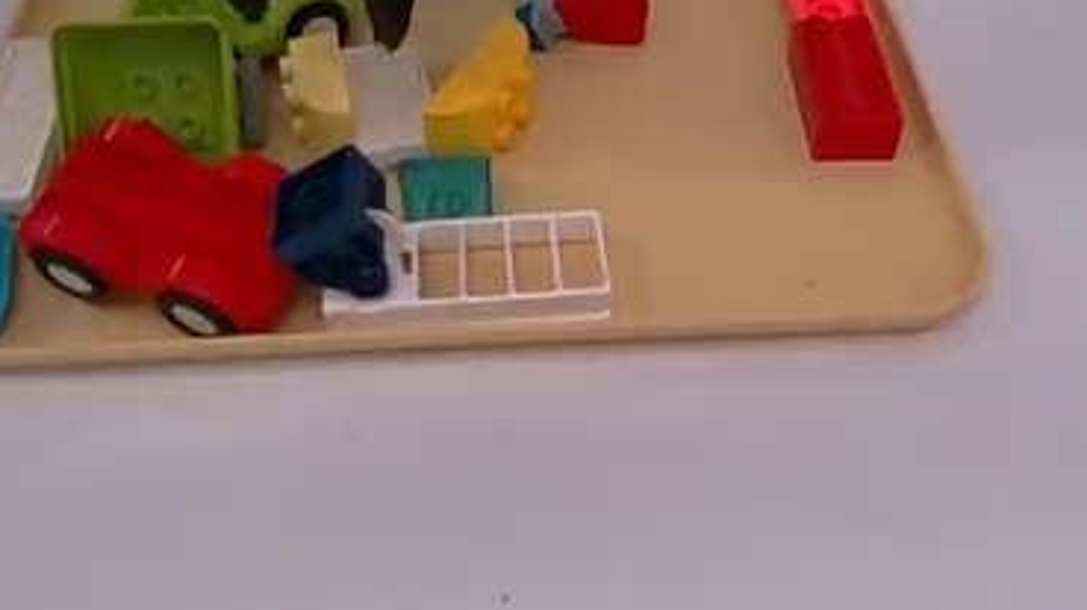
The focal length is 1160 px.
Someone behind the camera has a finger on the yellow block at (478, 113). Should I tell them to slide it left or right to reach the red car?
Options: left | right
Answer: left
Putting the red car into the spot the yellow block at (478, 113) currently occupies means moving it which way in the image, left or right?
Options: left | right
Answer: right
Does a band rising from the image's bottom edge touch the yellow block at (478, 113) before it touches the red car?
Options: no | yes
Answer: no
